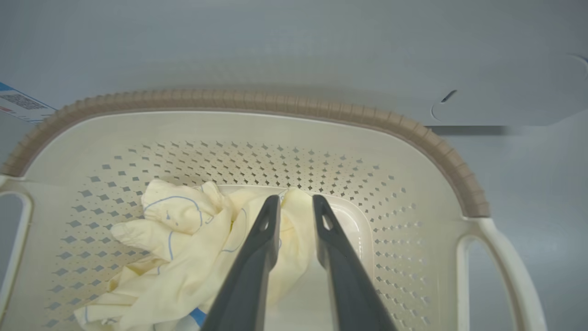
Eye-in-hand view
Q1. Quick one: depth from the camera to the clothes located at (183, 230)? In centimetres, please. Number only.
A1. 19.7

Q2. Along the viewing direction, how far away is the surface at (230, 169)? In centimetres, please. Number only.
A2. 19.8

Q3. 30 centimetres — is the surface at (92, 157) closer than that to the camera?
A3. Yes.

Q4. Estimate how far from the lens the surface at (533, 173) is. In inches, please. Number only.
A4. 10.6

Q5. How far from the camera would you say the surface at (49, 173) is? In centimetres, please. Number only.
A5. 14.5

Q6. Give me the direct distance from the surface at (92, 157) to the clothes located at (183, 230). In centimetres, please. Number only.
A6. 8.8

